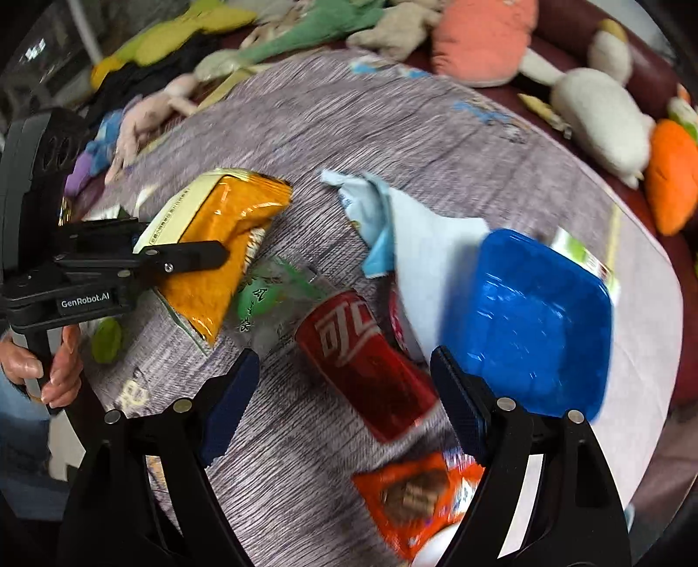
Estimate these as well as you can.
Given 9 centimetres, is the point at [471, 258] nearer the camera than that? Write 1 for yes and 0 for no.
0
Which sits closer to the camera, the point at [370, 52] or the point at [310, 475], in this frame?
The point at [310, 475]
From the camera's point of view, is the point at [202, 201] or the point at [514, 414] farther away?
The point at [202, 201]
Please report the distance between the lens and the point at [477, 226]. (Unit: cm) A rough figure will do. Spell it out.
Twenty-three centimetres
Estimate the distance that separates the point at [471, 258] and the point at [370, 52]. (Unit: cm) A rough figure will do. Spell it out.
Forty-nine centimetres
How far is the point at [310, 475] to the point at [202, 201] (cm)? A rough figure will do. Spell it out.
Twenty centimetres
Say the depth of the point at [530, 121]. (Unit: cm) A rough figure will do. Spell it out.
Thirty-nine centimetres
